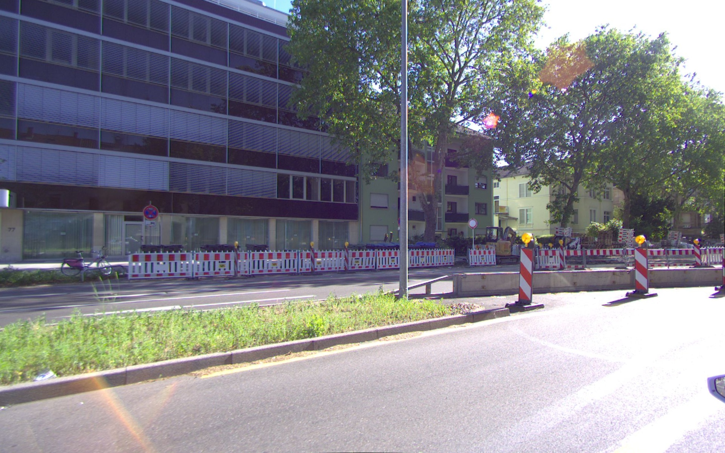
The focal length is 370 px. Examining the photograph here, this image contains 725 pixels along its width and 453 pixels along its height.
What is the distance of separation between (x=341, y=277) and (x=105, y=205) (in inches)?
671

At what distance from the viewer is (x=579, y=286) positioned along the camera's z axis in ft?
33.6

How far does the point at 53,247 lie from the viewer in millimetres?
21487

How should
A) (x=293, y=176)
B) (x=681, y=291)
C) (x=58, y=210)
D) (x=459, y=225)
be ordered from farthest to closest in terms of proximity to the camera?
(x=459, y=225) > (x=293, y=176) > (x=58, y=210) > (x=681, y=291)

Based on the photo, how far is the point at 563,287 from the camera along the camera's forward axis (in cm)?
1007

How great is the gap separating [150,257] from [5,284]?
410cm

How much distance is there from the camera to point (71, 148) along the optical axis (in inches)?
830

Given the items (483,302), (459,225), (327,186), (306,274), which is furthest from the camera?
(459,225)

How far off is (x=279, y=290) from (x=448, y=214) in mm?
30633

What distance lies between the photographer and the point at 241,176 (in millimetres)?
26382

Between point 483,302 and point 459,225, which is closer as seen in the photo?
point 483,302

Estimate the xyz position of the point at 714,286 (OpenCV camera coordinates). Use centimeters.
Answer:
(1006, 158, 1070)

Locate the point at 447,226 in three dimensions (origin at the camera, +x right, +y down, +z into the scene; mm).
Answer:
(8887, -259, 40280)

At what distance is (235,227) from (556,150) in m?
31.9

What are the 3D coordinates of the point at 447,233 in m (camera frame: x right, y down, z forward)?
(7.50, 0.39, 33.95)

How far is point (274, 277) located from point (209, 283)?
284 centimetres

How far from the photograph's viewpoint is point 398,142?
7946 millimetres

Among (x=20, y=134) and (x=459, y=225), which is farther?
(x=459, y=225)

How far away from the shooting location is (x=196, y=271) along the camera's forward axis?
14.6m

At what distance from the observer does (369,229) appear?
33.3 m

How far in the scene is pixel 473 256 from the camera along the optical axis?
22.9 metres

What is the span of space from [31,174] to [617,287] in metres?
27.3

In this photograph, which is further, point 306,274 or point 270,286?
point 306,274
